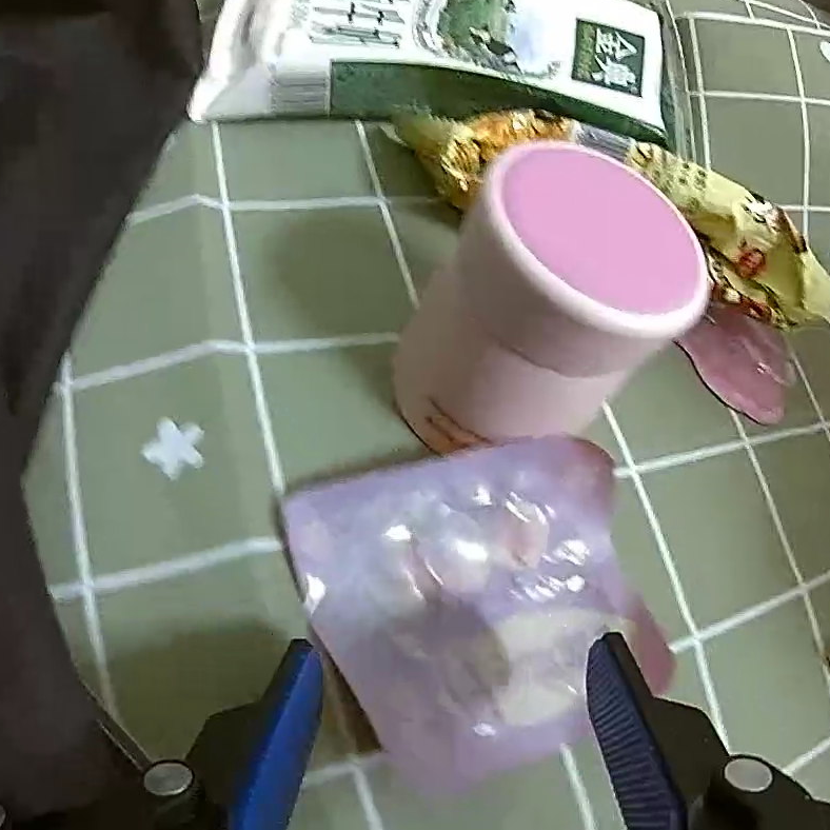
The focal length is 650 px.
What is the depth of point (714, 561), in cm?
17.5
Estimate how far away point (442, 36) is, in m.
0.169
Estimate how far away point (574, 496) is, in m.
0.154
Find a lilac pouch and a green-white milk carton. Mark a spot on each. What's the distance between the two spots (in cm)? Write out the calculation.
Lilac pouch: pixel (459, 565), depth ≈ 15.0 cm
Green-white milk carton: pixel (449, 38), depth ≈ 17.0 cm
Gap in the image plane ≈ 16.3 cm
Depth gap = 17.0 − 15.0 = 2.0 cm
Total distance = √(gap in the image plane² + depth gap²) = √(16.3² + 2.0²) = 16.4 cm
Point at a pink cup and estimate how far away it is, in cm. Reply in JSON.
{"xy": [565, 301], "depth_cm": 10.6}
